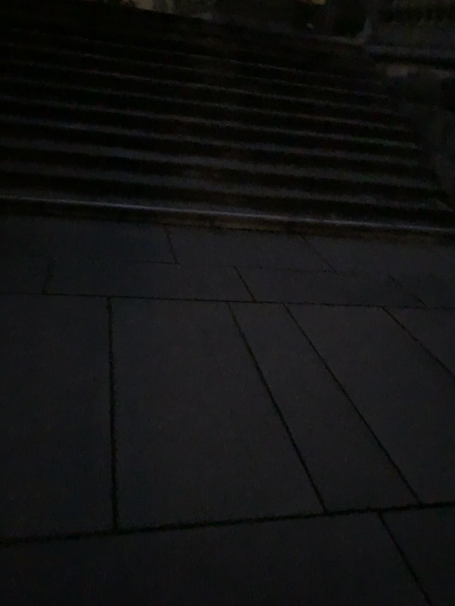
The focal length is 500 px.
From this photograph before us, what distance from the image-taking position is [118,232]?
419cm

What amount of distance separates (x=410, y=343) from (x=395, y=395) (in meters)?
0.67

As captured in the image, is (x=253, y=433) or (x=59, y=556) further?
(x=253, y=433)

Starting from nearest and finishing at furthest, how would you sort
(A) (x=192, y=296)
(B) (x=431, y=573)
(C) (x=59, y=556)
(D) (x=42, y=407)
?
1. (C) (x=59, y=556)
2. (B) (x=431, y=573)
3. (D) (x=42, y=407)
4. (A) (x=192, y=296)

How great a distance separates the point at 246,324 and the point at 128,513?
156 cm

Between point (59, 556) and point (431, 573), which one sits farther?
point (431, 573)

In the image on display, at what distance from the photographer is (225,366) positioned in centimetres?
261

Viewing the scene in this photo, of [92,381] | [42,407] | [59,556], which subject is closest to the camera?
[59,556]

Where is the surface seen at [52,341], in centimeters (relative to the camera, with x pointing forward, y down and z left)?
(256, 23, 89)

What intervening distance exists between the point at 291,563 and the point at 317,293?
2306mm

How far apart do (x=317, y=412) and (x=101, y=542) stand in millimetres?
1165

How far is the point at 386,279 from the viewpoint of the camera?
164 inches

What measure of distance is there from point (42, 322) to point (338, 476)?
1.71m

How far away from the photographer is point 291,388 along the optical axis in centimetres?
252

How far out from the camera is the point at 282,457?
2049mm

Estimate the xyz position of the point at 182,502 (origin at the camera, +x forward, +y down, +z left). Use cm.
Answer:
(176, 72, 15)

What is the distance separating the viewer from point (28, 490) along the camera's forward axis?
5.60ft

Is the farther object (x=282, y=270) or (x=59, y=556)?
(x=282, y=270)

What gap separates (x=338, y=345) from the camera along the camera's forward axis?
3.01 meters

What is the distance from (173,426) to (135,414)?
6.8 inches

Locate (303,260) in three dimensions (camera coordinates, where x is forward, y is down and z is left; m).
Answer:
(4.31, -0.31, -0.66)

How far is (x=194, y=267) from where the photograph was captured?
377cm

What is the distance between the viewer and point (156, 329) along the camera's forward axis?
9.29 ft
